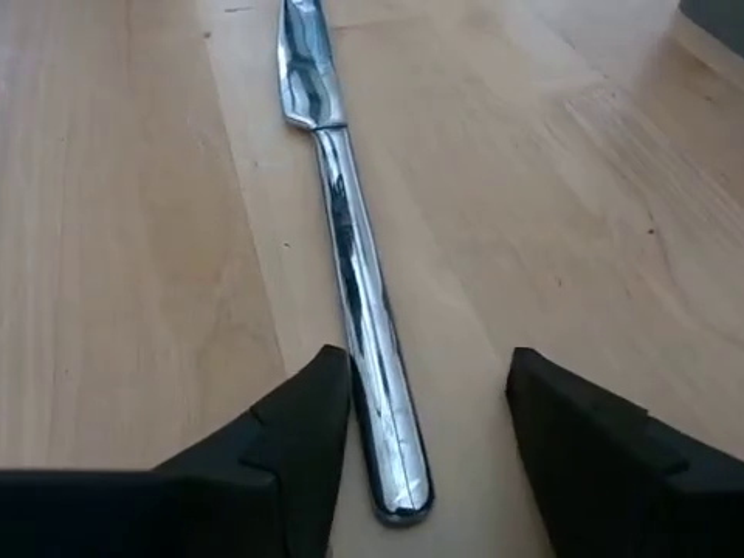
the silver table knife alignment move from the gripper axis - 3 cm left and 6 cm up
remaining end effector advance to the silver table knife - 7 cm
